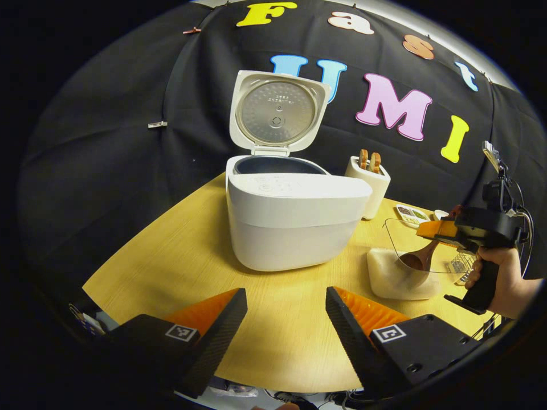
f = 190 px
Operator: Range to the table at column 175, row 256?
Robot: Roughly 31.5 centimetres.
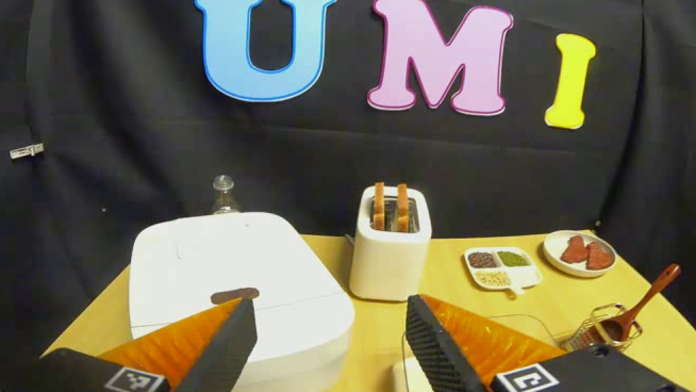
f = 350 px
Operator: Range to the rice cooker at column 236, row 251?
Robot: Roughly 41.1 centimetres.
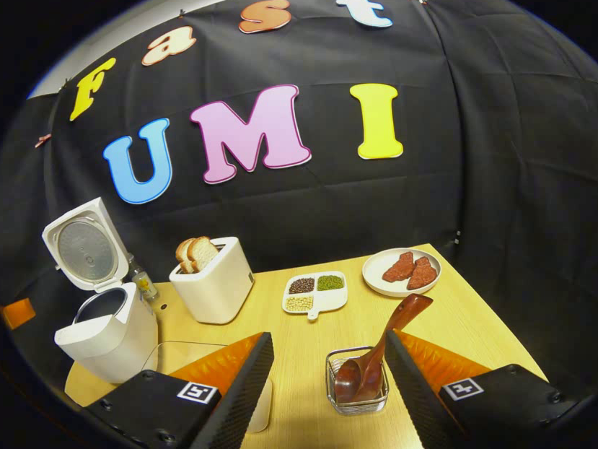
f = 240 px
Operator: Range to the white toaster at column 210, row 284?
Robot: Roughly 46.2 centimetres.
